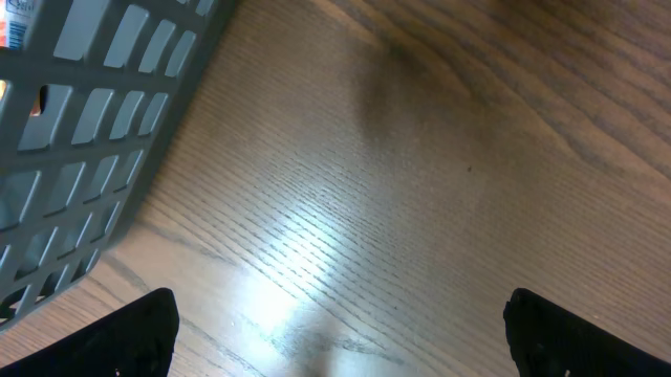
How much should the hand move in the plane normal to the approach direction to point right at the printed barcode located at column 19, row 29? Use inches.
left: 3.6 inches / up: 2.8 inches

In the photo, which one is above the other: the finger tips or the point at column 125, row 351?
the finger tips

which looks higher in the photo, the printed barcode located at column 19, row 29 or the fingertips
the printed barcode located at column 19, row 29

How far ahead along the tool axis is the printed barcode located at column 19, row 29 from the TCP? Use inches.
about 1.5 inches

